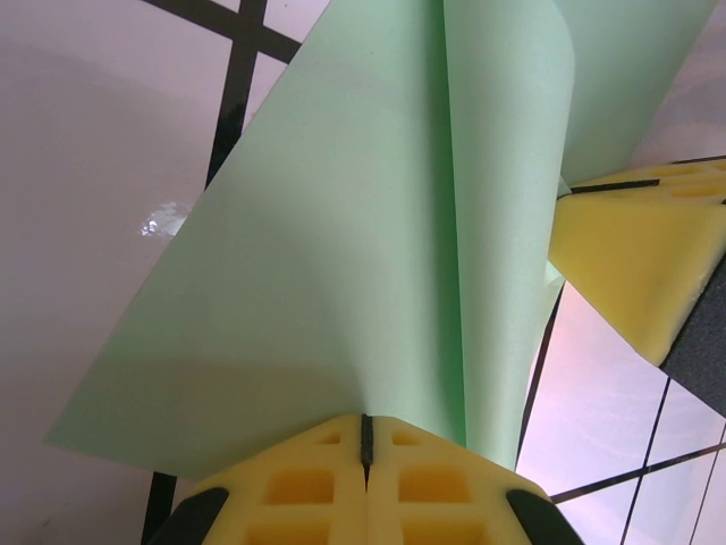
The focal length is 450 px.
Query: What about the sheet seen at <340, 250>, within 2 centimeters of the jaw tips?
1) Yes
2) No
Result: 2
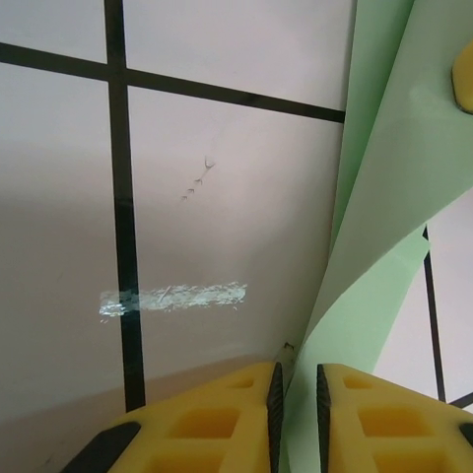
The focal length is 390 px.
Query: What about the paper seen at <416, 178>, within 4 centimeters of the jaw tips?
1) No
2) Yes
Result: 1
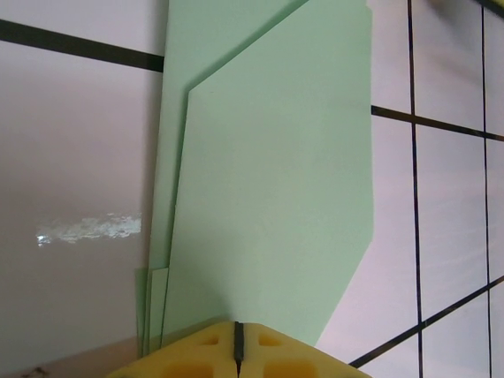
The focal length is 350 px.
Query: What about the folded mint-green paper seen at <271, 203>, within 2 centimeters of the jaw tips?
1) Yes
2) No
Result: 2
